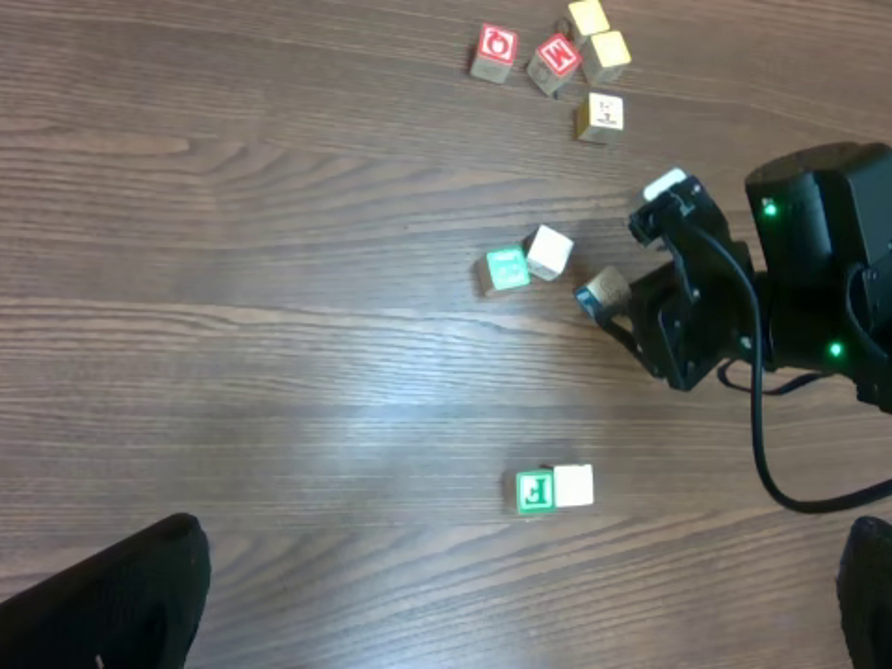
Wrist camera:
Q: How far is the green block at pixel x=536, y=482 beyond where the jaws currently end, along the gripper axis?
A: About 28.2 cm
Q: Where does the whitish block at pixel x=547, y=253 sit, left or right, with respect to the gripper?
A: Right
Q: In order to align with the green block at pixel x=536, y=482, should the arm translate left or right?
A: Right
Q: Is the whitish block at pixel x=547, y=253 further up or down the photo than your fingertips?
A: Up
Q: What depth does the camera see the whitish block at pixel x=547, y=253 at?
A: About 47.4 cm
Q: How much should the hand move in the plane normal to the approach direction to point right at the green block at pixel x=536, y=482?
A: Right 1.5 cm, down 22.1 cm
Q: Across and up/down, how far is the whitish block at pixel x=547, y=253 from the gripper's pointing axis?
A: Right 2.5 cm, down 7.9 cm
